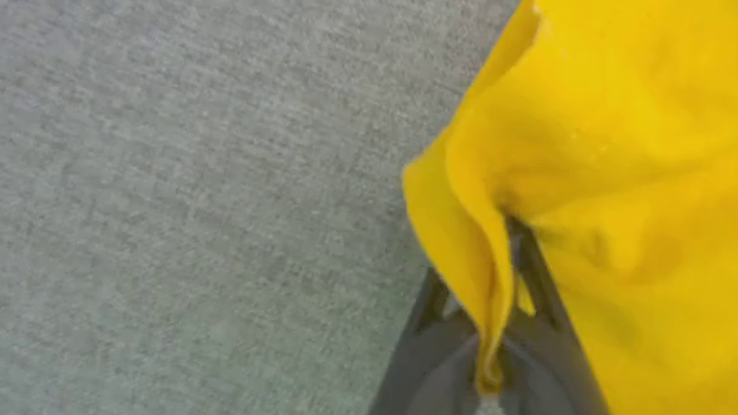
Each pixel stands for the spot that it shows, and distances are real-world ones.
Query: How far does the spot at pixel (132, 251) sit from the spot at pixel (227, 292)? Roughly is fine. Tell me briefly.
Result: Close to 0.02 meters.
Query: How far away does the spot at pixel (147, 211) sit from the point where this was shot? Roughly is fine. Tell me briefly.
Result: Roughly 0.12 meters.
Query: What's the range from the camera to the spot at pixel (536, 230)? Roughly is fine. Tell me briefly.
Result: About 0.10 meters from the camera.
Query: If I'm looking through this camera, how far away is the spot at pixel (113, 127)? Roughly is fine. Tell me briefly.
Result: Somewhere near 0.12 meters.
